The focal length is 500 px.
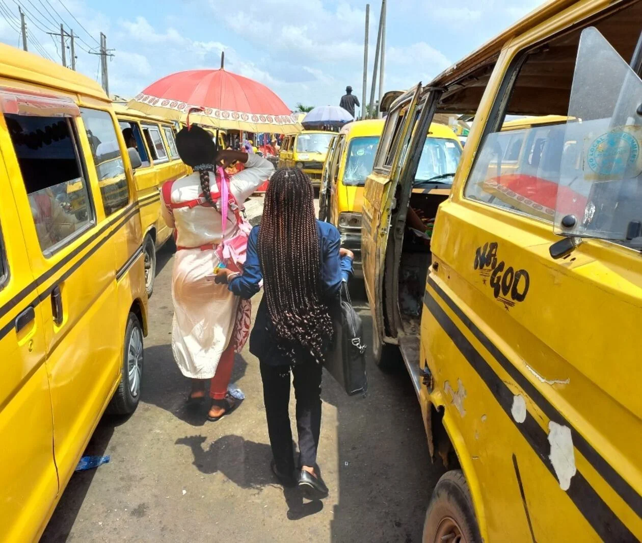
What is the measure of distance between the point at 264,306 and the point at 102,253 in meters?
0.97

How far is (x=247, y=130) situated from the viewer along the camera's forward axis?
323 centimetres

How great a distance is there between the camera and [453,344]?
1881 mm

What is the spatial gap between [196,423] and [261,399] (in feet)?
1.70

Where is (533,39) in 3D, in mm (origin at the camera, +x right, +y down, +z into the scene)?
(754, -823, 1776)

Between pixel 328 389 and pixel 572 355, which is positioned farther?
pixel 328 389

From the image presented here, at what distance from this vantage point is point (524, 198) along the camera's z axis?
166 cm

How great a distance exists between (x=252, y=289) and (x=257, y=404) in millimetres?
1436

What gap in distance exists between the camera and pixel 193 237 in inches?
124

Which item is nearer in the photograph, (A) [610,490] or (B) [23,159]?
(A) [610,490]

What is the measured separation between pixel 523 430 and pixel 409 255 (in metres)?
2.99

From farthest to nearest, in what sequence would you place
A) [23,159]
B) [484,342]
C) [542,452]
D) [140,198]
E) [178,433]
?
1. [140,198]
2. [178,433]
3. [23,159]
4. [484,342]
5. [542,452]

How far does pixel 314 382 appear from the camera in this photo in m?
2.62

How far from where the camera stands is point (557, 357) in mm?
1189

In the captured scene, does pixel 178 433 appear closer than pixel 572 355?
No

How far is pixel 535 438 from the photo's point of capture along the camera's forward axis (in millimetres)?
1229

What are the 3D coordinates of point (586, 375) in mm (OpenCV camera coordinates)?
(566, 221, 1067)

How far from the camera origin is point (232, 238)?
3.20 m

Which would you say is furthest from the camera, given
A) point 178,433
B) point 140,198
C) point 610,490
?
point 140,198

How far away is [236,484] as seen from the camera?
2811mm

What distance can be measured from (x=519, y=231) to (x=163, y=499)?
90.4 inches

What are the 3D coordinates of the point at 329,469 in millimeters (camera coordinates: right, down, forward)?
(50, 1163, 2945)

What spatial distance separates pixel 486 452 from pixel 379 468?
1.58m
